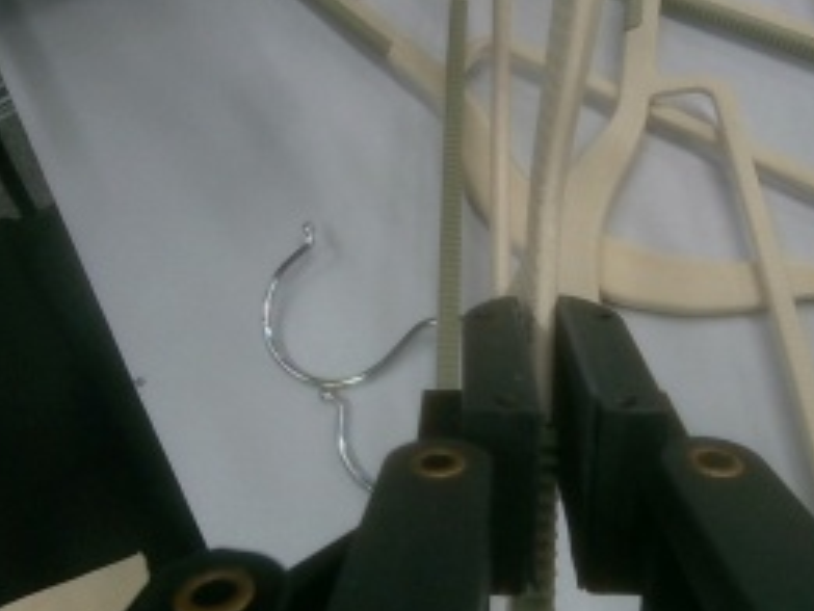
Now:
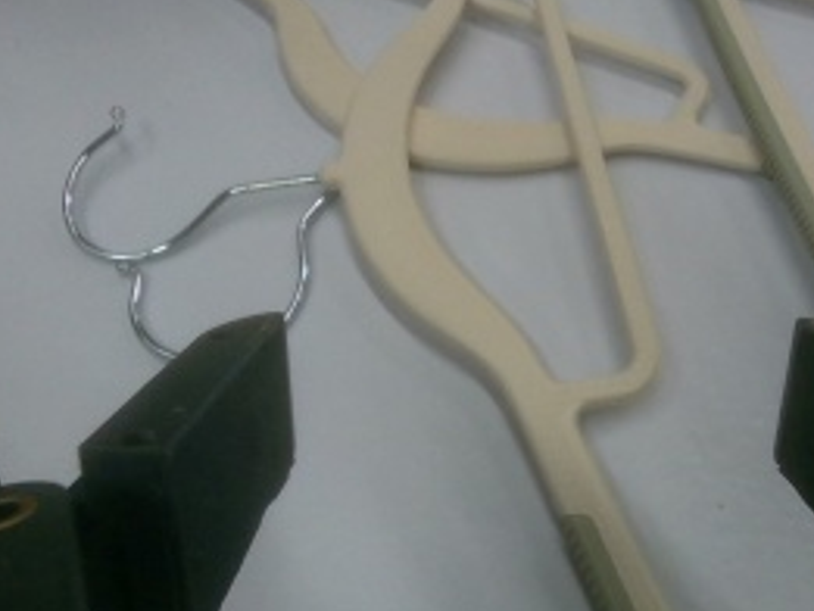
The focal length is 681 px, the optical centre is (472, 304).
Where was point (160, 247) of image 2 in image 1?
[360, 377]
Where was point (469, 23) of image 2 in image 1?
[648, 135]
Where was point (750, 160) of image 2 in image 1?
out of view
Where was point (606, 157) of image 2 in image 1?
[796, 307]
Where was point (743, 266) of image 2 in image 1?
out of view
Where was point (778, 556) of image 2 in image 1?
out of view
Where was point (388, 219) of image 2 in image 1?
hidden
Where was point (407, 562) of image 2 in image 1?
out of view
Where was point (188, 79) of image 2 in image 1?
[368, 184]
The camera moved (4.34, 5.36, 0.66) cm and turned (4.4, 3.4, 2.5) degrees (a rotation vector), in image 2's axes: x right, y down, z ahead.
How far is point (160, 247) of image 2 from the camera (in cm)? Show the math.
Same point in image 1: (360, 377)
Lens distortion: small
With the camera's turn undone = (360, 377) rotated by (-4.4, -3.4, -2.5) degrees = (321, 437)
Disparity in y = 437 - 247 = 190 px
Pixels from centre = 437 - 304 = 133 px
Depth = (focal length * move down - pixels from centre * move ahead) / disparity = (681 * 5.36 - 133 * 0.66) / 190 = (3650.16 - 87.78) / 190 = 3562.38 / 190 = 18.7 cm
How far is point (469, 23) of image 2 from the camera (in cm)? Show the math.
Same point in image 1: (648, 135)
Lens distortion: small
With the camera's turn undone = (648, 135) rotated by (-4.4, -3.4, -2.5) degrees = (597, 185)
Disparity in y = 185 - 23 = 162 px
Pixels from centre = 185 - 304 = -119 px
Depth = (focal length * move down - pixels from centre * move ahead) / disparity = (681 * 5.36 - (-119) * 0.66) / 162 = (3650.16 - (-78.54)) / 162 = 3728.7 / 162 = 23.0 cm
